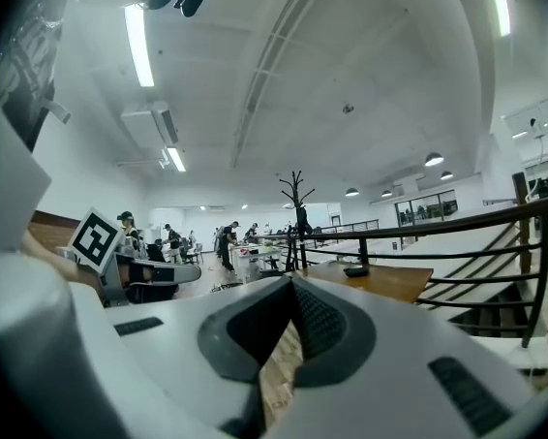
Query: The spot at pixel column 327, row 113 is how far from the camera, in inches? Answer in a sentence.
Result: The spot at pixel column 327, row 113 is at a depth of 106.7in.
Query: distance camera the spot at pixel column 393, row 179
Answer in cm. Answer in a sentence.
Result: The range from the camera to the spot at pixel column 393, row 179 is 465.5cm.
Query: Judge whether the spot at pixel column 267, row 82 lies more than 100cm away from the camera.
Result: yep
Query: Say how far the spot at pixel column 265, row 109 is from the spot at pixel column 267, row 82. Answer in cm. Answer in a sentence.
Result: distance from the spot at pixel column 265, row 109 to the spot at pixel column 267, row 82 is roughly 78.5cm
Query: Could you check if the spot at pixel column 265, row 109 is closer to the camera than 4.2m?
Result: yep
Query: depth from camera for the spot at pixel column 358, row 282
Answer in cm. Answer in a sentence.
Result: Looking through the camera, the spot at pixel column 358, row 282 is about 81.7cm away.
